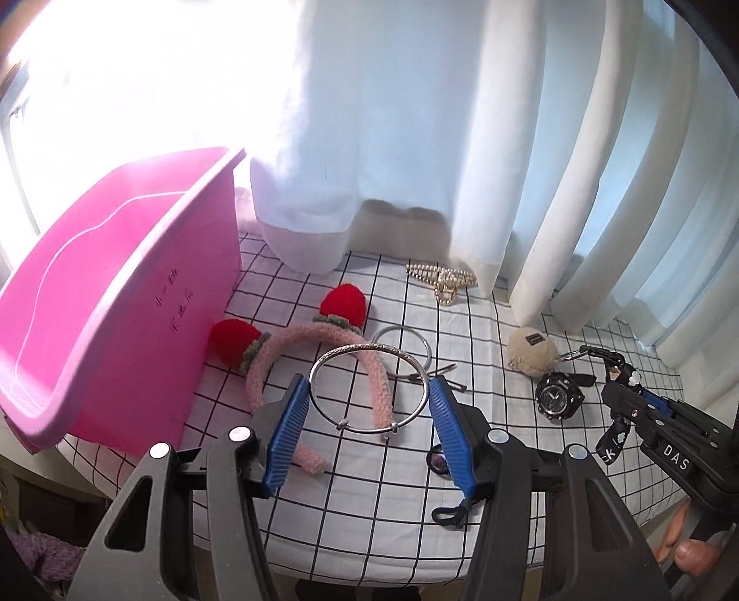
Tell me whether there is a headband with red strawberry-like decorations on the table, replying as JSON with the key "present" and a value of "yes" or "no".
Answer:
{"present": "yes"}
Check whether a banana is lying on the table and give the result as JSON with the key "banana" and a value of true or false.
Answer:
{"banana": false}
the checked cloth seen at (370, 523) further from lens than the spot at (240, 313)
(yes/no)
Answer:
No.
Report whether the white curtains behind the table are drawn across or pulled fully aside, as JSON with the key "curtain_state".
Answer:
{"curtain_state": "drawn across"}
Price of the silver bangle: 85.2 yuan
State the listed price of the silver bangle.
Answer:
85.2 yuan
